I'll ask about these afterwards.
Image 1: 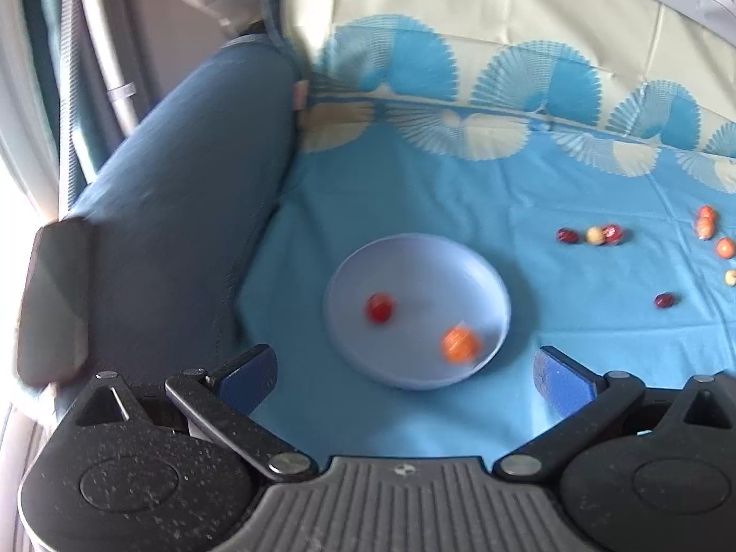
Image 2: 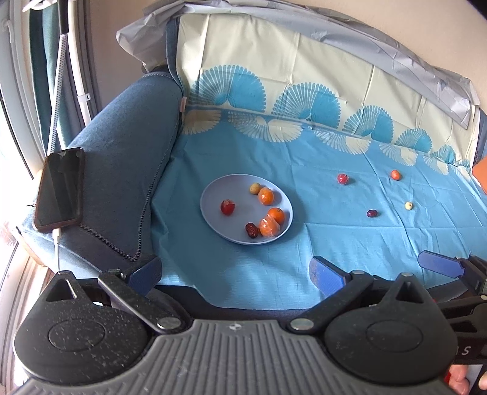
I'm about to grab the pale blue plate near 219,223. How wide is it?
about 0.199 m
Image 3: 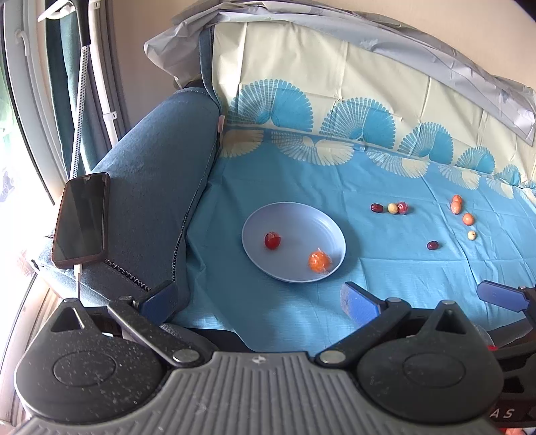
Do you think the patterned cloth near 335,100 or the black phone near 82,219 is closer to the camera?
the black phone
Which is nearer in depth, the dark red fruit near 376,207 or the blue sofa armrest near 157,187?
the blue sofa armrest
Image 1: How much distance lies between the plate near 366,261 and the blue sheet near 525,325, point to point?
about 0.200 m
